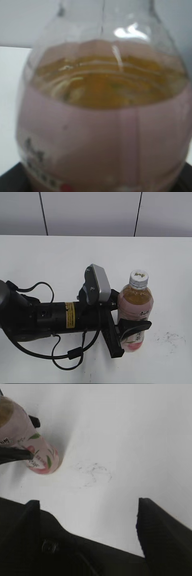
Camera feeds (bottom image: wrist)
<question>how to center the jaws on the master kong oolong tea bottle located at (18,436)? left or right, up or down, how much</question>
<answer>About 9.3 centimeters left and 0.7 centimeters up.</answer>
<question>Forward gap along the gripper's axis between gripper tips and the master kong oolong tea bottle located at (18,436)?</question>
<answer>Looks like 16.8 centimeters.</answer>
